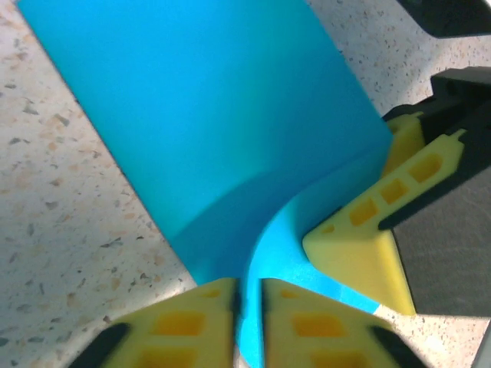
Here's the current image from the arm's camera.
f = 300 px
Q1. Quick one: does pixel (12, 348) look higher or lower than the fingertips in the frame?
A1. lower

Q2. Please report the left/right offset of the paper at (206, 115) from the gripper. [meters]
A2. left: 0.018

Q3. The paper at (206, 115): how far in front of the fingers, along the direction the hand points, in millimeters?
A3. 51

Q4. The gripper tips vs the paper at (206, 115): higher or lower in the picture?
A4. lower

